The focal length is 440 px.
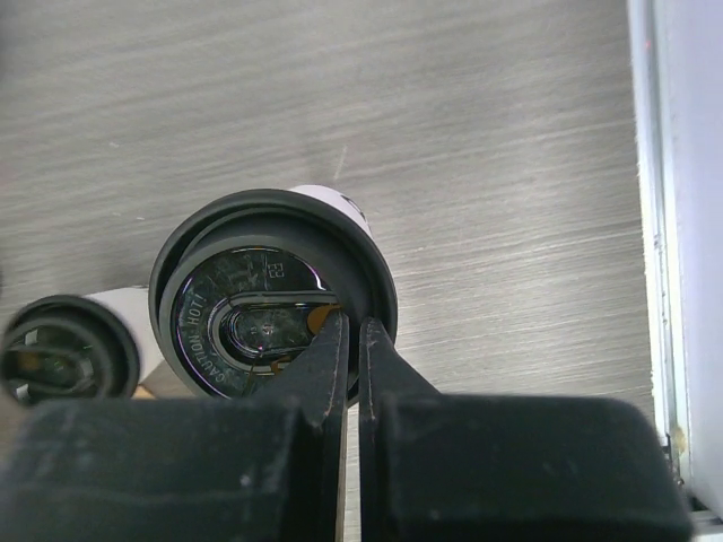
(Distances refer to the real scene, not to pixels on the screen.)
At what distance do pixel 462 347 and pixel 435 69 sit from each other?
0.758 feet

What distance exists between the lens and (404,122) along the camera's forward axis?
1.166 feet

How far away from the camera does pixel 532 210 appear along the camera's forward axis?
36.4cm

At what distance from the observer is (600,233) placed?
36.5 centimetres

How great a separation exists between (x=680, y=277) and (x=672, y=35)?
191 millimetres

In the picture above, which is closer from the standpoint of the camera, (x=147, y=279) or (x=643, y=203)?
(x=643, y=203)

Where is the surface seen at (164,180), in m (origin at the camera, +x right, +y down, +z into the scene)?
(-0.167, -0.076, 0.371)

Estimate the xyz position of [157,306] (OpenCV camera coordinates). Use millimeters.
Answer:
(-71, 12, 151)

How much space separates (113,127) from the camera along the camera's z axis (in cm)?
36.5

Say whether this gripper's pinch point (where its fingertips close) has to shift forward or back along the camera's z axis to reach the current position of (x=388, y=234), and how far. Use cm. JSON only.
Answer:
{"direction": "forward", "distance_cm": 22.2}

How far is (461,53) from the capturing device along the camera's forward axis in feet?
1.131

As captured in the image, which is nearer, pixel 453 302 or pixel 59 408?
pixel 59 408

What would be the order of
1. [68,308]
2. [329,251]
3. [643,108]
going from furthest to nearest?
[643,108] > [68,308] > [329,251]

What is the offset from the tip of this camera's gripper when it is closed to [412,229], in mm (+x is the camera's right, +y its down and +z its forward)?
(44, -52, 221)

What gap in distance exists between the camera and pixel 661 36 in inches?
13.26

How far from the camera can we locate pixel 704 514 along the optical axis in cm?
41.2

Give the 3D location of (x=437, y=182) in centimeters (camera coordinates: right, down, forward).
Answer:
(6.1, -7.2, 36.3)

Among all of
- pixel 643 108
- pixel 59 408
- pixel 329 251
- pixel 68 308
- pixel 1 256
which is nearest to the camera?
pixel 59 408

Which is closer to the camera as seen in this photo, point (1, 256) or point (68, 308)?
point (68, 308)

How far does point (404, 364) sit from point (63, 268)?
0.401 m

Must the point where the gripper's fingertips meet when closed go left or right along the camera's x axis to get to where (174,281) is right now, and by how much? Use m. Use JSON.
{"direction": "left", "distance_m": 0.057}

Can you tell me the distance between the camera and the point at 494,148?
0.356 meters

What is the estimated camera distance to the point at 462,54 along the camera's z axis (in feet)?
1.131

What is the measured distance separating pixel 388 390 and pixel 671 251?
38.1 centimetres

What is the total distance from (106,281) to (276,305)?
0.314 m

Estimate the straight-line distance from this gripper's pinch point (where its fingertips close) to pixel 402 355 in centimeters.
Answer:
25.0

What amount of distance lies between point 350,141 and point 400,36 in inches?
3.51
